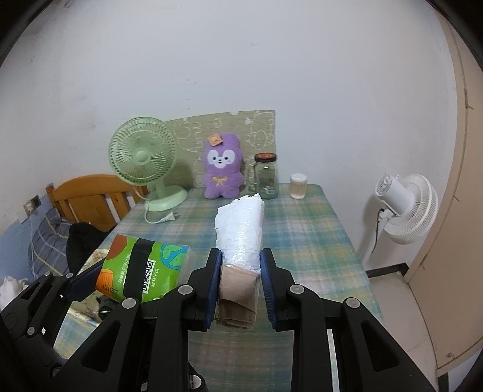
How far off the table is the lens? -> It's 30.3 centimetres up.
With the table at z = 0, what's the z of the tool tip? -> I'd estimate 20.5 centimetres.
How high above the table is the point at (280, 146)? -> It's 14.9 centimetres up.
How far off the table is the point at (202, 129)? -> It's 23.2 centimetres up.
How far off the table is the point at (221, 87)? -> Its height is 37.7 centimetres.
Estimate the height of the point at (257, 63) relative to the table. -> Its height is 45.8 centimetres.
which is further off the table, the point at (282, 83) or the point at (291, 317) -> It's the point at (282, 83).
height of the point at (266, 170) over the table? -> Its height is 9.8 centimetres.
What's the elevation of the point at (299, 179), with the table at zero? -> Its height is 6.6 centimetres.
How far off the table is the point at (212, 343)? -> Its height is 0.0 centimetres.
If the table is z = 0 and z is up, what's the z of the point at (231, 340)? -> It's 0.0 centimetres up.
